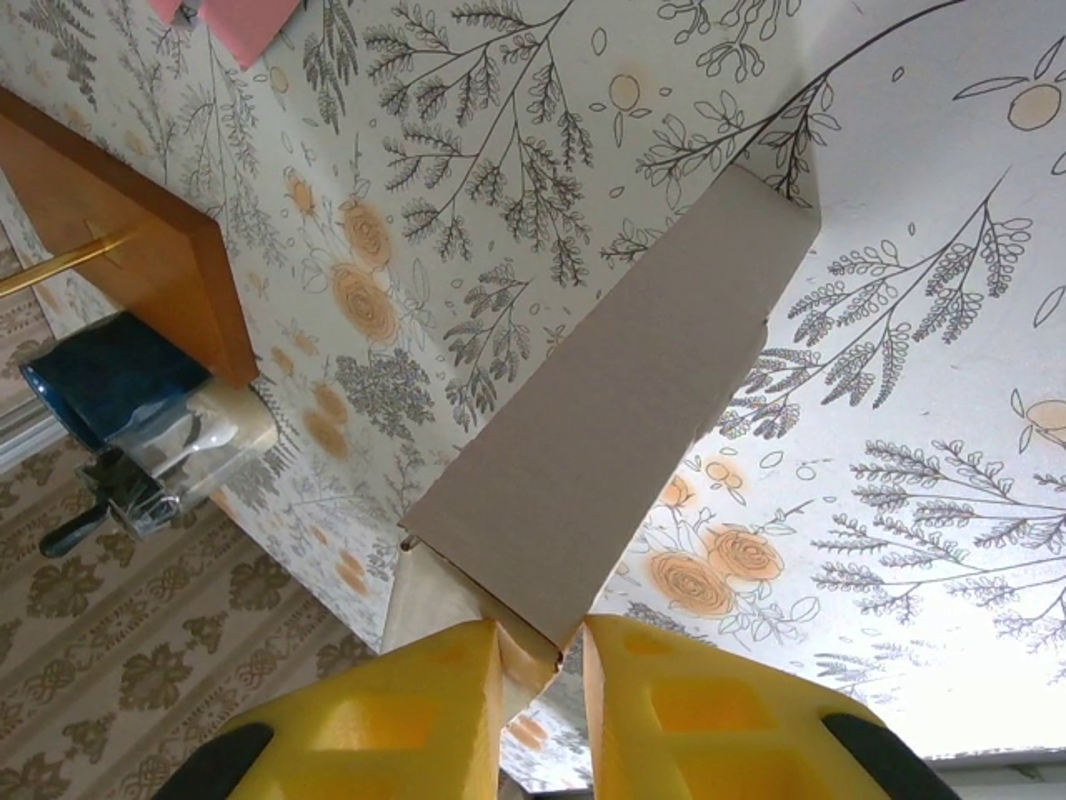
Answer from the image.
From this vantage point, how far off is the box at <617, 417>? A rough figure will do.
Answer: 0.11 meters.
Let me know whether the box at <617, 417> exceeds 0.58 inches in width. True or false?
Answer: True.
